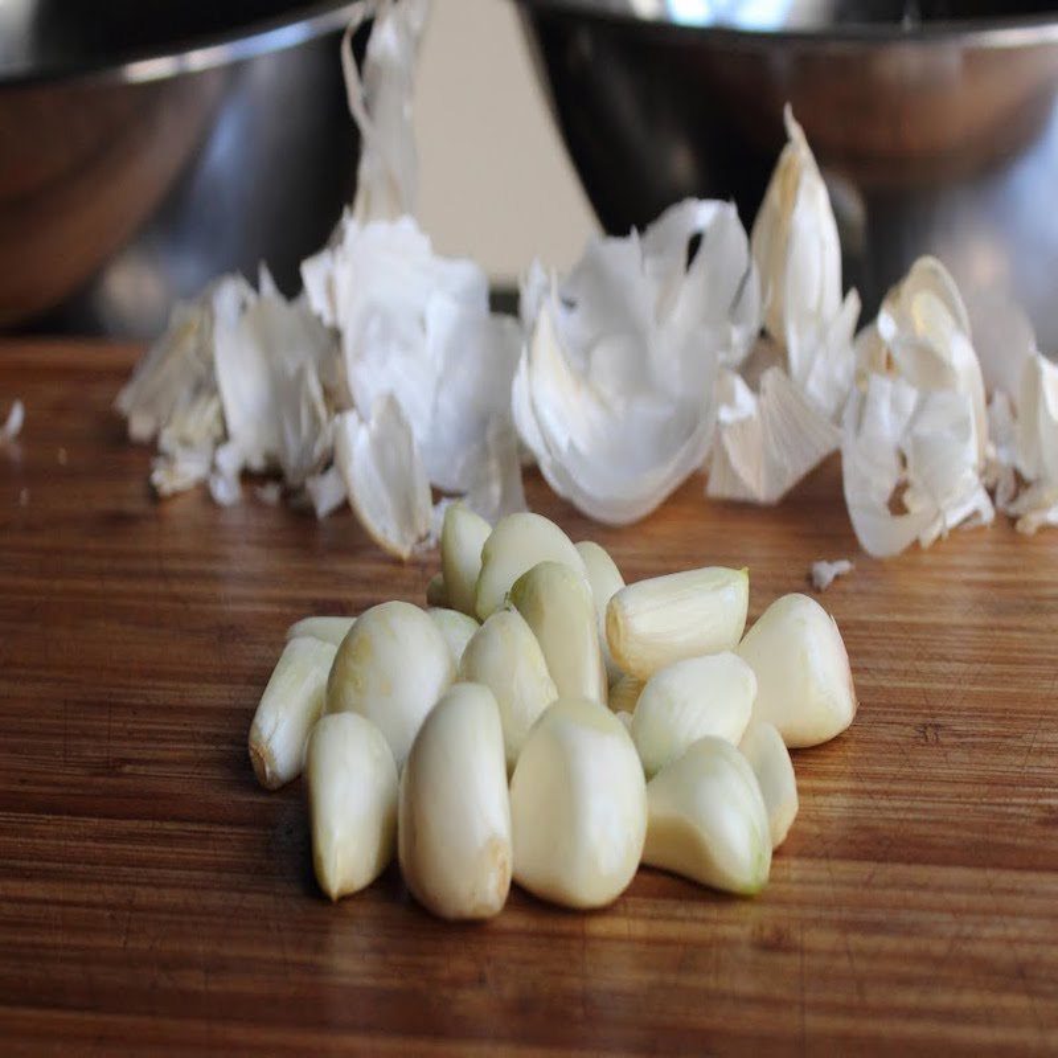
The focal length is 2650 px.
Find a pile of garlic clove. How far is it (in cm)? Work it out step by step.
Location: (552, 726)
Edges: (250, 747), (853, 705)
Apparent size = sqrt((853 - 250)**2 + (747 - 705)**2) = 604 px
True size ~ 8.2 cm
Distance = focal length * true size / apparent size = 2650 * 8.2 / 604 = 36.0 cm
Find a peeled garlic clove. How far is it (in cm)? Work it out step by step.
Location: (456, 808)
Edges: (454, 917), (459, 684)
Apparent size = sqrt((459 - 454)**2 + (917 - 684)**2) = 233 px
True size ~ 3.0 cm
Distance = focal length * true size / apparent size = 2650 * 3.0 / 233 = 34.1 cm
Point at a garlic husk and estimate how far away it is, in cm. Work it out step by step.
Location: (634, 359)
Edges: (568, 499), (710, 203)
Apparent size = sqrt((710 - 568)**2 + (499 - 203)**2) = 328 px
True size ~ 5.8 cm
Distance = focal length * true size / apparent size = 2650 * 5.8 / 328 = 46.9 cm
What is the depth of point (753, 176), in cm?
50.1
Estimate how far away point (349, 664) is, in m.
0.367
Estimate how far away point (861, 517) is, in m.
0.440
